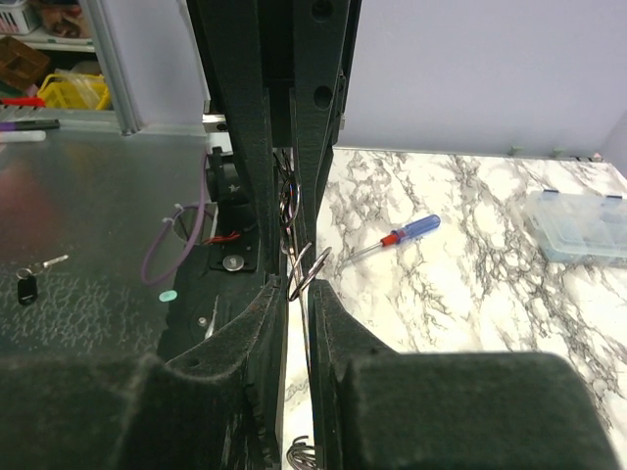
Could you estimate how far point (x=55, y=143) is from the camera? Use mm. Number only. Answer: 743
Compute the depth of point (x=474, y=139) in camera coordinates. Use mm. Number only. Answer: 856
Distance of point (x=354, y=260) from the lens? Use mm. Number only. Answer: 590
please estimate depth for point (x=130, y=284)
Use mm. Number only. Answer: 531
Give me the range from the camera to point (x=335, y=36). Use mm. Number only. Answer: 147
